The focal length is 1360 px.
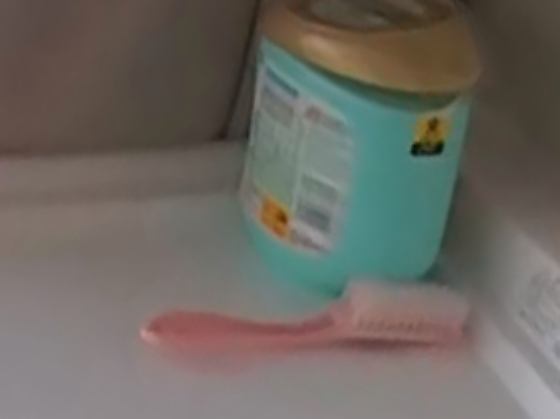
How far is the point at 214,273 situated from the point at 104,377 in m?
0.163

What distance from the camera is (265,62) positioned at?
0.838m

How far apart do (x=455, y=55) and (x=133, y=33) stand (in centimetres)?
24.9

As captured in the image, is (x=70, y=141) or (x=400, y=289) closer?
(x=400, y=289)

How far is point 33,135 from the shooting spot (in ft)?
3.284

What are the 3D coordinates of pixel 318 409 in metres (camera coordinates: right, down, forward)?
(0.023, 0.119, 0.806)

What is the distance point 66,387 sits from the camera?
84.8 centimetres

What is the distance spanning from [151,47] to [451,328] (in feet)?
1.039

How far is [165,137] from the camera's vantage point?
104.7cm

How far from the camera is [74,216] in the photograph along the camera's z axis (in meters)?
0.948

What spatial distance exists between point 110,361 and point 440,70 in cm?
26.6

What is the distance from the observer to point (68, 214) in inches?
37.30

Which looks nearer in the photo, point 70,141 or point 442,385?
point 442,385

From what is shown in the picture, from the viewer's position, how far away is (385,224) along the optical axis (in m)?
0.805

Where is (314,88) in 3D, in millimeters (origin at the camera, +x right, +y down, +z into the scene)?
(21, -73, 820)

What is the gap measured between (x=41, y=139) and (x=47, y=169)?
84mm

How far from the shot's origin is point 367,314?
0.791 meters

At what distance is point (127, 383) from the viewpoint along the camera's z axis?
81.7 cm

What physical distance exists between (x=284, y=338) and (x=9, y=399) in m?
0.193

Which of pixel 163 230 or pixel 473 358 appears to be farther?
pixel 163 230

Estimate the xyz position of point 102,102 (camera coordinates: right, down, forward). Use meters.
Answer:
(-0.132, -0.079, 1.005)
